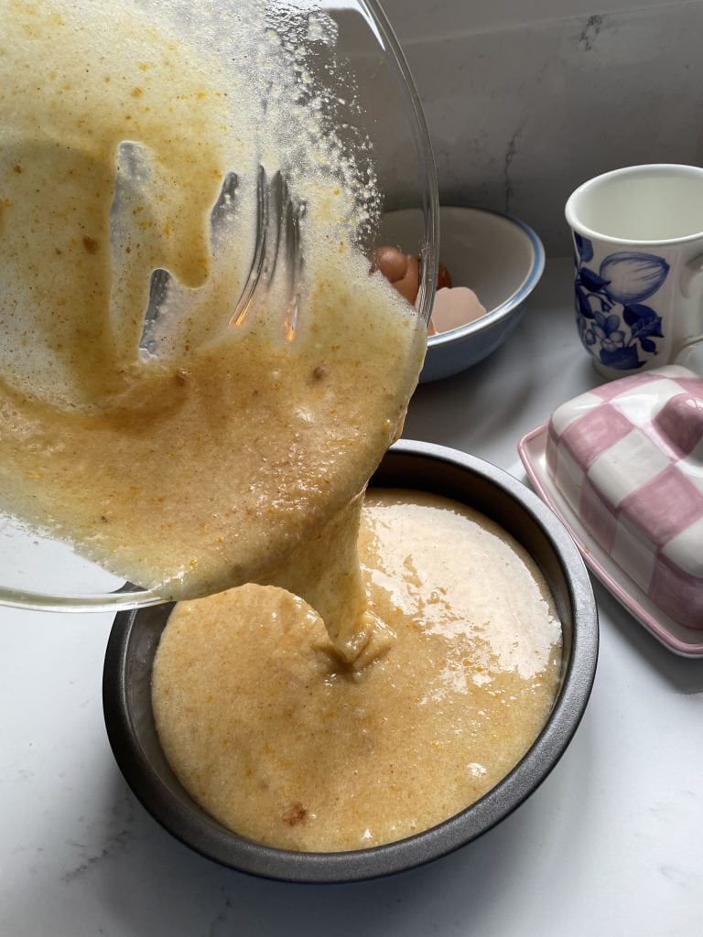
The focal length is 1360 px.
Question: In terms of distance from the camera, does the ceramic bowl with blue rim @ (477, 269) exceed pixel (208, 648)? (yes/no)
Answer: Yes.

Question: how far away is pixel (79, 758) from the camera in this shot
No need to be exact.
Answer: 67 cm.

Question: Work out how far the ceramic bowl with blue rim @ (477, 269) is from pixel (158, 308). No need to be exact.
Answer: 33 cm.

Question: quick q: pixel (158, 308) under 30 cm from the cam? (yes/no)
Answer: No.

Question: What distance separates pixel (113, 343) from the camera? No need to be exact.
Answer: 57 cm.

